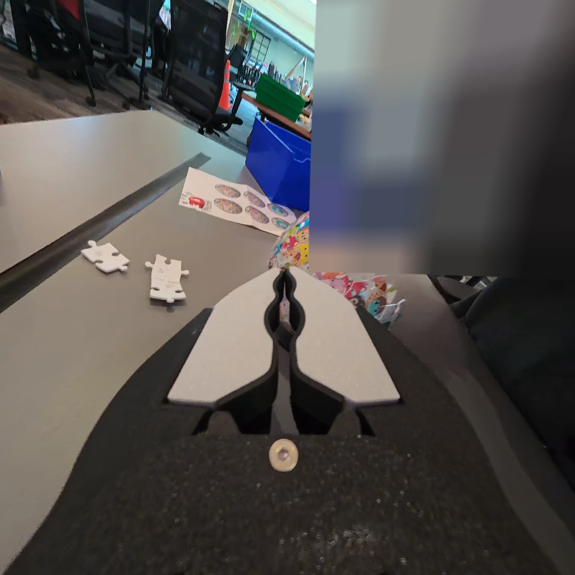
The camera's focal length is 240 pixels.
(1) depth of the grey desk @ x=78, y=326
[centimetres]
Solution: 16.4cm
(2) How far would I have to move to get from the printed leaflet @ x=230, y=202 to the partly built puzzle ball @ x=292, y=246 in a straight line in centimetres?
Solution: 26.2cm
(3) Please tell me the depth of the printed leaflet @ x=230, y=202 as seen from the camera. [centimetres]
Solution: 40.5cm
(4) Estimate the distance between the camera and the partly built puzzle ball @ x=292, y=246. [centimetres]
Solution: 18.9cm
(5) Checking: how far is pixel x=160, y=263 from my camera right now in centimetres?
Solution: 23.3cm
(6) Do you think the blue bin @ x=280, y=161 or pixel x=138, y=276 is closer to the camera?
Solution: Pixel x=138, y=276
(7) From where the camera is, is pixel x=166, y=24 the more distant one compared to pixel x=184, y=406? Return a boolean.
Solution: True
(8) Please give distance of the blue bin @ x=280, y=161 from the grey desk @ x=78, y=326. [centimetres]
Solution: 41.1cm
